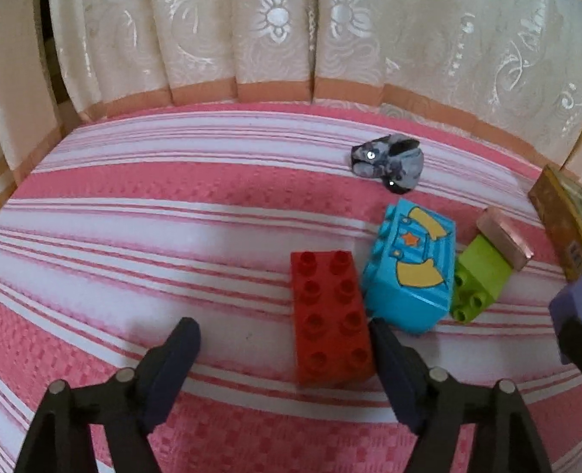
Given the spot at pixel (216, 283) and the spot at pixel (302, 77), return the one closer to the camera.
The spot at pixel (216, 283) is closer to the camera.
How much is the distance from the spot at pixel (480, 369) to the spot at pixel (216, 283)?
Best guess: 0.158 m.
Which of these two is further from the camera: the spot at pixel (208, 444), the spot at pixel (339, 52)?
I'd go with the spot at pixel (339, 52).
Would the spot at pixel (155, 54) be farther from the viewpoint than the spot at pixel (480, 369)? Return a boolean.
True
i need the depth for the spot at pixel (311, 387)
Roughly 0.102 m.
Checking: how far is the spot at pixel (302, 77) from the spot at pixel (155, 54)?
Somewhere around 0.198 m.
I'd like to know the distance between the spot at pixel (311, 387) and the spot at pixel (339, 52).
Looks like 0.322 m.
